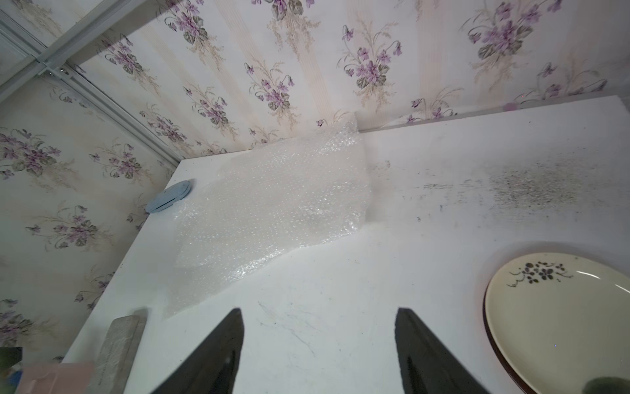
Query: Guess how far the cream plate at (559, 317) is from the lens. In cm, please. Round it.
Result: 25
Query: From where this photo was taken, how far away is the dark red plate at (510, 372) in cm? Round it.
Result: 25
Query: between the surface at (212, 145) and the surface at (309, 323) which is further from camera
Result: surface at (212, 145)
Query: From this vantage point, how far off is the surface at (100, 82) in cm? Round it.
Result: 61
